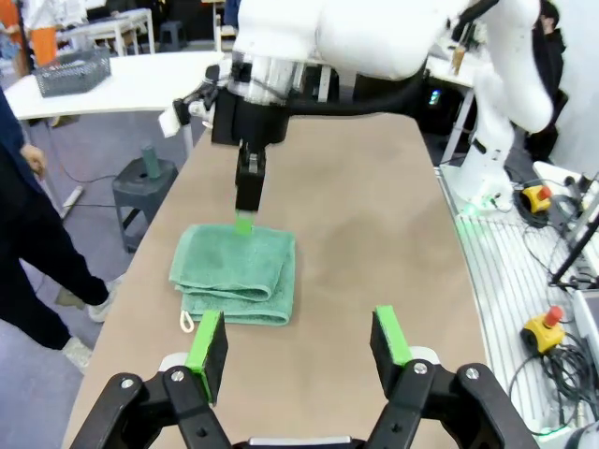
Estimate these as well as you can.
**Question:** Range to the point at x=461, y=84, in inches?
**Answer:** approx. 66.7 inches

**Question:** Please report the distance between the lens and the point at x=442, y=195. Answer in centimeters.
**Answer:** approx. 72.6 centimeters

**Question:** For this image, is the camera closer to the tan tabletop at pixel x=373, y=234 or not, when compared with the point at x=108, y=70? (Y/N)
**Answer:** Y

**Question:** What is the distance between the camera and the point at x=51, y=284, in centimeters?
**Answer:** approx. 146.3 centimeters

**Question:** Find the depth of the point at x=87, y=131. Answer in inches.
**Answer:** approx. 99.6 inches

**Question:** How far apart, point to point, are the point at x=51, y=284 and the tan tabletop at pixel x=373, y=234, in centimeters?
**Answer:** approx. 170.5 centimeters

